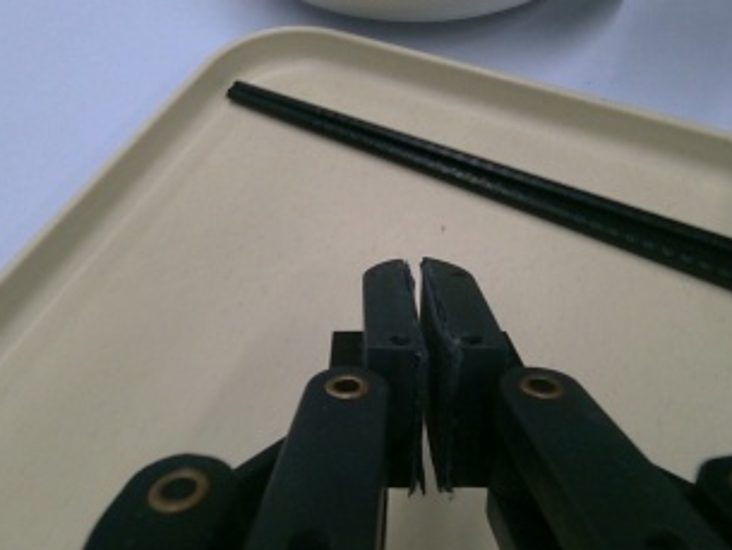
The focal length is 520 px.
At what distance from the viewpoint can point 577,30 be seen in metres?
0.199

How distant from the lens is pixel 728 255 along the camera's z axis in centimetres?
14.0

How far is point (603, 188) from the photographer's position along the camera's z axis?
158mm

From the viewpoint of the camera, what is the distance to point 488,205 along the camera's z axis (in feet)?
0.511

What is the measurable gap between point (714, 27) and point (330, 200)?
0.161 m

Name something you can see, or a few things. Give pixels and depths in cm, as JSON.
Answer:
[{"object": "chopsticks", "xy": [574, 214], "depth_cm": 15.0}, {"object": "tray", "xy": [150, 284], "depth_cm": 14.7}]

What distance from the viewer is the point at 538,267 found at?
145 mm

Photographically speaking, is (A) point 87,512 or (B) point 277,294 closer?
(A) point 87,512

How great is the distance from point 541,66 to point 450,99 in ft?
0.134

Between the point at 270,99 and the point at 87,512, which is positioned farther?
the point at 270,99

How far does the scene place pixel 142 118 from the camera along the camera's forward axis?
184 millimetres

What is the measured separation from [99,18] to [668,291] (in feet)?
0.774

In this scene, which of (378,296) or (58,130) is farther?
(58,130)

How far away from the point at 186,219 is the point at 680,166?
152 millimetres

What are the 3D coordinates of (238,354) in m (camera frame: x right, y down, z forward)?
(-0.033, 0.021, 0.135)

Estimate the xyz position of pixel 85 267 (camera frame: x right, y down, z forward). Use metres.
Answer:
(-0.082, -0.002, 0.150)

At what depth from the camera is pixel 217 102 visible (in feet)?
0.595

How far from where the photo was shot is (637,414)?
4.87 inches
